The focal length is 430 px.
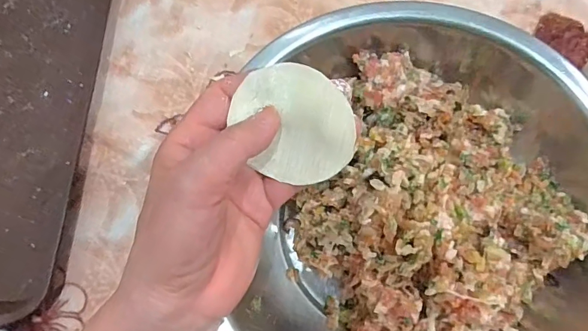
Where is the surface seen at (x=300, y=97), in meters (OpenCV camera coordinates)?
(0.003, -0.036, 0.230)

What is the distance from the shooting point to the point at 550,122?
0.457 m

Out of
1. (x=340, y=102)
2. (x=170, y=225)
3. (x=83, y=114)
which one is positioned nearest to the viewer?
(x=170, y=225)

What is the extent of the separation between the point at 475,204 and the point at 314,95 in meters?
0.146

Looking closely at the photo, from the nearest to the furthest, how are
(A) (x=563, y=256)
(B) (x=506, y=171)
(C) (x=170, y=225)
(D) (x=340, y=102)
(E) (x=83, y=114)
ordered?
(C) (x=170, y=225)
(D) (x=340, y=102)
(A) (x=563, y=256)
(B) (x=506, y=171)
(E) (x=83, y=114)

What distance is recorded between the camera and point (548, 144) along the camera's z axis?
451 millimetres

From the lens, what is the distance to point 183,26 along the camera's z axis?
0.387 meters

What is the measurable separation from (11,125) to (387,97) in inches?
12.17

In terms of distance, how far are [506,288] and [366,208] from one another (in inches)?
4.00

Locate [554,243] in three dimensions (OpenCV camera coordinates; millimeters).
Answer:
(164, 49, 272)

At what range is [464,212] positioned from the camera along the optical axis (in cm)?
29.6

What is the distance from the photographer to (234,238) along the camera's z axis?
239 mm

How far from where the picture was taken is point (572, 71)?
0.287 m

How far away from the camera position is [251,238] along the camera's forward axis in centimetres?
25.2

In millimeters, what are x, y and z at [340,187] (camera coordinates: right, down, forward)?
(32, 15, 298)

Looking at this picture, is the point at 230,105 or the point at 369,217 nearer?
the point at 230,105

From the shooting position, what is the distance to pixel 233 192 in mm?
248

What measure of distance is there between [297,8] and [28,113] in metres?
0.250

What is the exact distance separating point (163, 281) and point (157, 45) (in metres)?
0.252

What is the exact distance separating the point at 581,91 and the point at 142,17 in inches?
13.92

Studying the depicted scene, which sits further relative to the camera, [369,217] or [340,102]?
[369,217]

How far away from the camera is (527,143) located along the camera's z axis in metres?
0.462

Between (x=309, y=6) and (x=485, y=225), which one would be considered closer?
(x=485, y=225)
